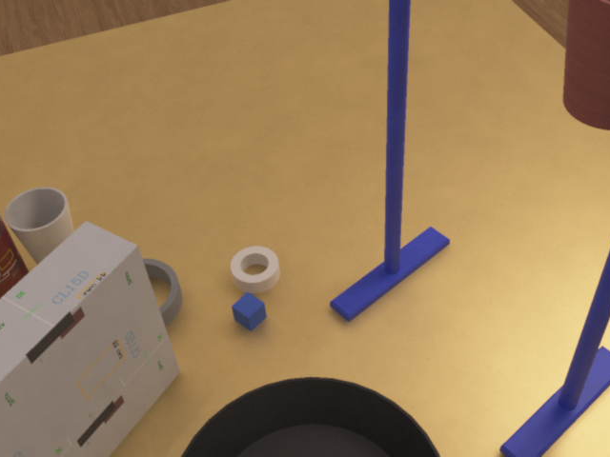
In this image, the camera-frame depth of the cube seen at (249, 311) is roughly 31 inches.
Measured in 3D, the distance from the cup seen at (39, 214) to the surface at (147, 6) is 71 inches.
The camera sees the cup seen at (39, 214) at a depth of 35 inches.
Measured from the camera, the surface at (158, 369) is 29 inches away.
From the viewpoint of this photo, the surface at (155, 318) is 28 inches away.
